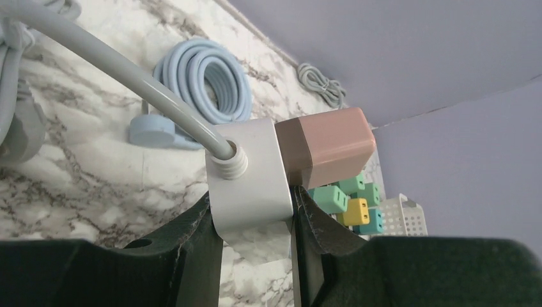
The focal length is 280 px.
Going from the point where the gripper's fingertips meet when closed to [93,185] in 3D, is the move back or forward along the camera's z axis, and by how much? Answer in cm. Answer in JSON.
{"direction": "forward", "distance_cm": 6.0}

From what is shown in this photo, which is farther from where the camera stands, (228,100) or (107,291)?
(228,100)

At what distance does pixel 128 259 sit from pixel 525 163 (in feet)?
2.96

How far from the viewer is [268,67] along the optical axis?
461 mm

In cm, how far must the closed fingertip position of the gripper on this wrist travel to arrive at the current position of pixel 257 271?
21.1

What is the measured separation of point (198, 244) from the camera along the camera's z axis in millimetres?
78

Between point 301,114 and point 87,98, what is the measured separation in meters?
0.36

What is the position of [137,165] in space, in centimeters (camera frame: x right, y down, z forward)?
(-11.8, 0.7, 24.0)

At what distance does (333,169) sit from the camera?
0.13 meters

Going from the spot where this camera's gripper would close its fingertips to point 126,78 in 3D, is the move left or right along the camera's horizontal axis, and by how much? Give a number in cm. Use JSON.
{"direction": "left", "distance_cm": 3.5}

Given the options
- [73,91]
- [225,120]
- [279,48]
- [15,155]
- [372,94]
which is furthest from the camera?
[372,94]

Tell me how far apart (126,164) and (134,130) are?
0.03m

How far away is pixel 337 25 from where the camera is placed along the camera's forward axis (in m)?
0.48

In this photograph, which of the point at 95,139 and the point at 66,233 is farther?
the point at 95,139

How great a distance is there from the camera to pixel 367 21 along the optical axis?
47.6 cm

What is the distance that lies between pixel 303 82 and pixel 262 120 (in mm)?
438

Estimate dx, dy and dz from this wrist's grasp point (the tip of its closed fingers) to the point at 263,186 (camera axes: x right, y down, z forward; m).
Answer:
(0.003, -0.007, -0.041)

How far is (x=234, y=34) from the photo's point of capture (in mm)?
403

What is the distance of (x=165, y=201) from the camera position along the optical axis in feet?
0.83

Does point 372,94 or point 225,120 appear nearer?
point 225,120

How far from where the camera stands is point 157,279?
5.1cm

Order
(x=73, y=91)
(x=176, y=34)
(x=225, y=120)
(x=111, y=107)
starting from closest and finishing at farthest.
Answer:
1. (x=73, y=91)
2. (x=111, y=107)
3. (x=225, y=120)
4. (x=176, y=34)

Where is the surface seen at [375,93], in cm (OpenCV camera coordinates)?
(26.2, -16.2, 70.8)

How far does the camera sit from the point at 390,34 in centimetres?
50.9

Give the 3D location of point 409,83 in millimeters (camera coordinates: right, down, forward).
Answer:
(333, -180, 675)

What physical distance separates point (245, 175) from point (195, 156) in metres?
0.20

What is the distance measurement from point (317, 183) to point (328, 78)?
0.48 meters
